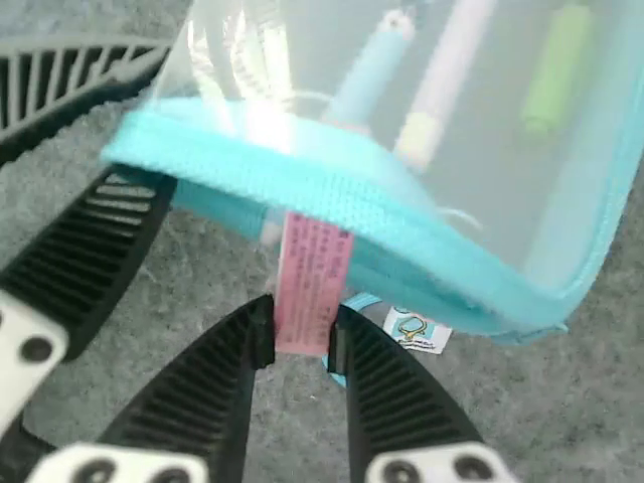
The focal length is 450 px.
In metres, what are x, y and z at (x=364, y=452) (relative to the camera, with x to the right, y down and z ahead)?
(0.006, 0.036, 0.079)

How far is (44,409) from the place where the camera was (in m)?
0.24

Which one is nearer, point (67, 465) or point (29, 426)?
point (67, 465)

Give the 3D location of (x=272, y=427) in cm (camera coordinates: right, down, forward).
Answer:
(-3.3, 10.2, 24.9)

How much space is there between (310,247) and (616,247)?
181 millimetres

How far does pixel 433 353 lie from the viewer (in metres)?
0.24

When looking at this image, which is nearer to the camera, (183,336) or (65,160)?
(65,160)

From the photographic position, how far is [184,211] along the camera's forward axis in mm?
212

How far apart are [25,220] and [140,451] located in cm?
18.5

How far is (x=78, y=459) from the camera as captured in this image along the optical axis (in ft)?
0.22

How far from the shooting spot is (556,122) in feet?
0.65

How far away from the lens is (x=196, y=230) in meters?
0.21

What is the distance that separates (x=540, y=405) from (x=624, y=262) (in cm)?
8.7

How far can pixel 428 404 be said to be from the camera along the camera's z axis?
0.09 metres

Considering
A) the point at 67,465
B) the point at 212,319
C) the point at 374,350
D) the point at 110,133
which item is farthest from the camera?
the point at 212,319

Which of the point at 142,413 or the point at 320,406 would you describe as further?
the point at 320,406

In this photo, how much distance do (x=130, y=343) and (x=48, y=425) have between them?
7.1cm

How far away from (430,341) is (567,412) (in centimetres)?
8.9

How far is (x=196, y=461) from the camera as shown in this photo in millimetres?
71

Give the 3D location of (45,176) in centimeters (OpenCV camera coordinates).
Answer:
(-13.0, -3.0, 20.6)

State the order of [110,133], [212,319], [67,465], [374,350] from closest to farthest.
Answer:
1. [67,465]
2. [374,350]
3. [110,133]
4. [212,319]

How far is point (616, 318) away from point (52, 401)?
0.975ft

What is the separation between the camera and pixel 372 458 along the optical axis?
7.7cm
